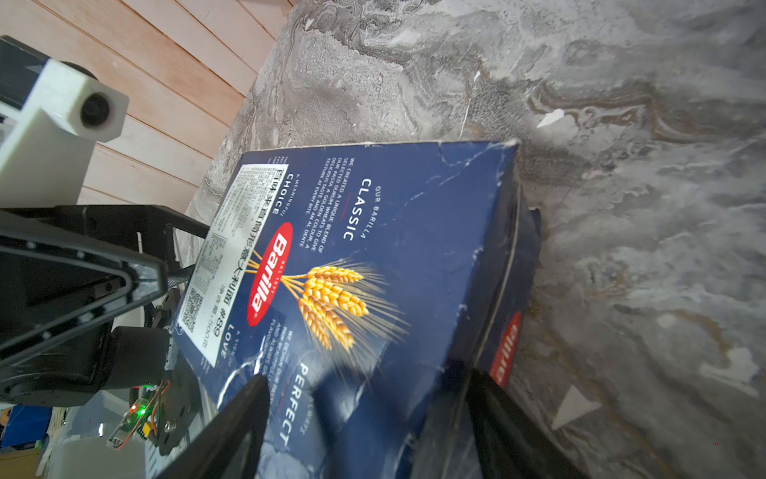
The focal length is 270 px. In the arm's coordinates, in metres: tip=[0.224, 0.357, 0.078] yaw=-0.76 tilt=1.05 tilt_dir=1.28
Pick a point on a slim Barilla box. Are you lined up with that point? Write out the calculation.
Slim Barilla box: pixel (360, 283)
Going straight down, the gripper lands at: (369, 389)
Error right in the picture ≈ 0.000 m
Error up in the picture ≈ 0.035 m
Picture right, in the arm's axes = (cos(yaw), sin(yaw)) = (cos(-0.76), sin(-0.76)) = (0.725, -0.689)
Picture up, in the arm's axes = (-sin(yaw), cos(yaw)) = (0.689, 0.725)
Move = error right × picture right + error up × picture up = 0.000 × (0.725, -0.689) + 0.035 × (0.689, 0.725) = (0.024, 0.025) m
Target = tip + move = (0.224, 0.357) + (0.024, 0.025) = (0.248, 0.382) m
Distance to move = √(0.024² + 0.025²) = 0.035 m
Lined up (within 0.02 m)? 0.035 ≥ 0.02, so no
